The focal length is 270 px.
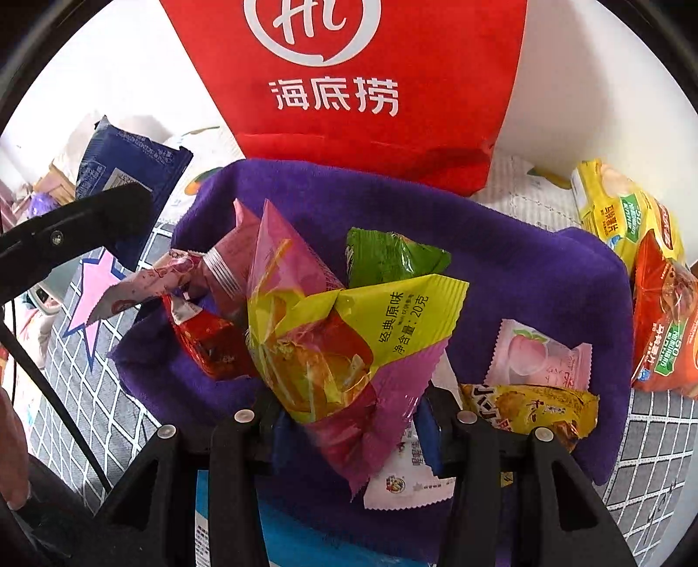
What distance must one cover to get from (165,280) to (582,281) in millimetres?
264

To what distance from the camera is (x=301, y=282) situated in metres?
0.084

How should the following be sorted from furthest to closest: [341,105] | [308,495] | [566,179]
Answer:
[566,179], [341,105], [308,495]

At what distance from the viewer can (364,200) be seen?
177 millimetres

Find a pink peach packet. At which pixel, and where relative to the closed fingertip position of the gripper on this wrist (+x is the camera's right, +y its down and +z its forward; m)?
(536, 357), offset (0.107, 0.000, 0.001)

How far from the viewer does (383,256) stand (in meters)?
0.121

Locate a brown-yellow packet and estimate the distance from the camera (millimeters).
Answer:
[532,409], 91 millimeters

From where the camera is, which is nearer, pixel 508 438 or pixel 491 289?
pixel 508 438

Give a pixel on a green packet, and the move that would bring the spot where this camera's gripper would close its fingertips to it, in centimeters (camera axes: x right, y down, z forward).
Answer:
[393, 257], offset (1.7, -5.5, -0.5)

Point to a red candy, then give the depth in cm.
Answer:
(209,344), 12.7 cm

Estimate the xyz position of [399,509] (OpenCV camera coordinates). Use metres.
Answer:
(0.024, 0.115, 0.110)

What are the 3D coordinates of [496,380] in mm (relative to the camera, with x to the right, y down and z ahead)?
(83, 48, 135)

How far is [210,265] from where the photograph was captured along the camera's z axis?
13.2cm

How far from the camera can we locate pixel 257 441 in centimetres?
6.9

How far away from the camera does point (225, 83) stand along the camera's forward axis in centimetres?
14.0

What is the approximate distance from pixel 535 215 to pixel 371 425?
0.723ft

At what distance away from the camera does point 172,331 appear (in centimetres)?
17.5

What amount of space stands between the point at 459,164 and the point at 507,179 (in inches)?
3.56

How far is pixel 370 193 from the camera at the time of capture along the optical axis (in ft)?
0.573

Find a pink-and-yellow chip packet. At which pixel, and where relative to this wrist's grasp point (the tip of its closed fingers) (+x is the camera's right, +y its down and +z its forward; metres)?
(331, 344), offset (-0.008, -0.023, -0.052)

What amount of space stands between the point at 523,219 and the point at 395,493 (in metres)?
0.224

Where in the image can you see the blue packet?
(125, 160)

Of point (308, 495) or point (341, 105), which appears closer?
point (308, 495)
